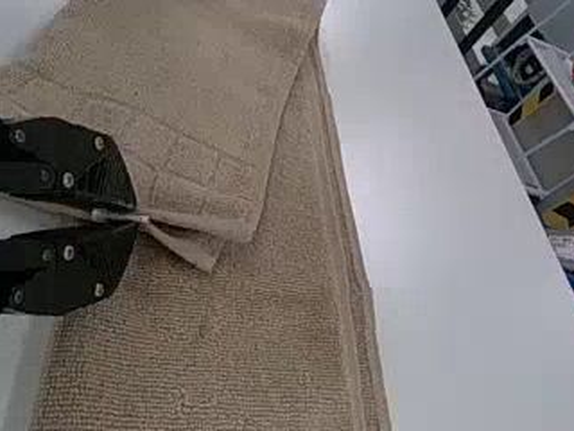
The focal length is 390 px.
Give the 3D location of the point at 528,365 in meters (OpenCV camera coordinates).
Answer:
(0.172, 0.107, 0.285)

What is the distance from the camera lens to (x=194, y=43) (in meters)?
0.29

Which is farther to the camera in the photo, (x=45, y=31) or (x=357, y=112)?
(x=357, y=112)

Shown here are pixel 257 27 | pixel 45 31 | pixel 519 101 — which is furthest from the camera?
pixel 519 101

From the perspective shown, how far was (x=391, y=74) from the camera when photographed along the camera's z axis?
42.2 centimetres

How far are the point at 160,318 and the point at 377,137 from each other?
0.812 feet

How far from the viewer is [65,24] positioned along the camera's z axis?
256 millimetres

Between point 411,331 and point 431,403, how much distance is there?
0.140 feet

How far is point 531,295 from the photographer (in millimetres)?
327

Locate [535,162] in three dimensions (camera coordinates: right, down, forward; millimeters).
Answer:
(1283, -275, 2066)

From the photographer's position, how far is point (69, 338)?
0.17 metres

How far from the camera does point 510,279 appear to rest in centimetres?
32.6

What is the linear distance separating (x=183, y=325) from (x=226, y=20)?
247mm

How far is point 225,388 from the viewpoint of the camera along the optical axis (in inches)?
7.40

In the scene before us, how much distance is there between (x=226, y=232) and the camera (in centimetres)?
21.8

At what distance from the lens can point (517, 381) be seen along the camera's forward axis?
0.27 meters

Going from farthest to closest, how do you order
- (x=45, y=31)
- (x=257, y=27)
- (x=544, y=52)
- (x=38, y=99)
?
(x=544, y=52) > (x=257, y=27) > (x=45, y=31) > (x=38, y=99)

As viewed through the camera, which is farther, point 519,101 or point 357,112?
point 519,101

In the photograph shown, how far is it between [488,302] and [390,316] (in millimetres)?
97

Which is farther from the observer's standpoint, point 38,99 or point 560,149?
point 560,149

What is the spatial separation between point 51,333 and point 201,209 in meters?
0.10

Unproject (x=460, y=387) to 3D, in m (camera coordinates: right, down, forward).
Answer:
(0.109, 0.108, 0.251)

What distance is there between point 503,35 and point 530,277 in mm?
2742
